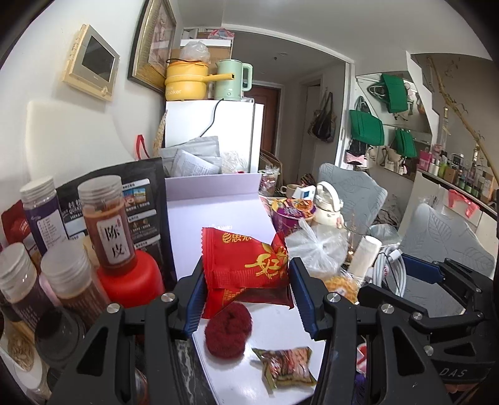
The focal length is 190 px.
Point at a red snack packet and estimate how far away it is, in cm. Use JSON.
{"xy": [245, 263], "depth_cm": 9.7}
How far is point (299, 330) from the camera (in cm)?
30.3
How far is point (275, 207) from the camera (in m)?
0.563
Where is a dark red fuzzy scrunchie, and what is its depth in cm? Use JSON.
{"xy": [228, 330], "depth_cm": 25.6}
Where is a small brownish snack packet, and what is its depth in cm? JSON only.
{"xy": [285, 366], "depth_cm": 20.4}
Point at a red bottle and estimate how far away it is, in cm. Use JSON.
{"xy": [131, 280], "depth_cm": 19.9}
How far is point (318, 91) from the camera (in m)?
2.296
